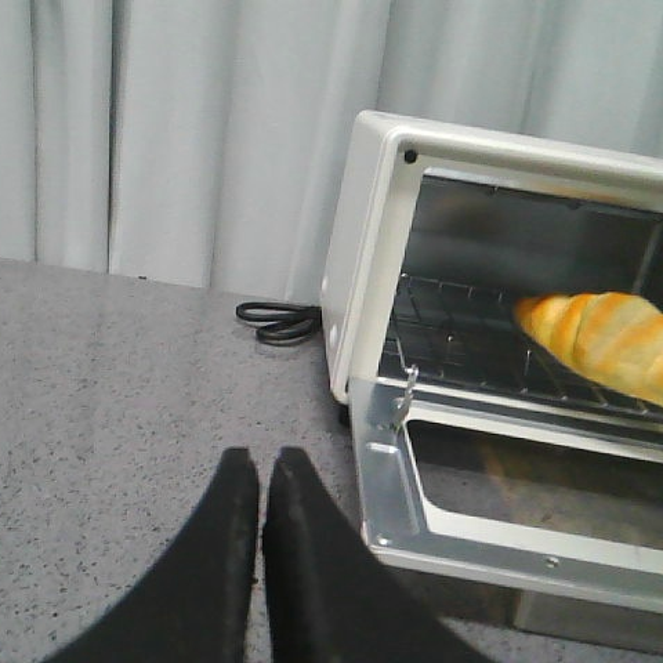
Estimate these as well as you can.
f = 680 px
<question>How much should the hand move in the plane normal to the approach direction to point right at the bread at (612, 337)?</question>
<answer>right by 20.3 cm, down by 8.5 cm</answer>
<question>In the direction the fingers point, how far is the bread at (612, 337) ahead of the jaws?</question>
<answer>26.3 cm</answer>
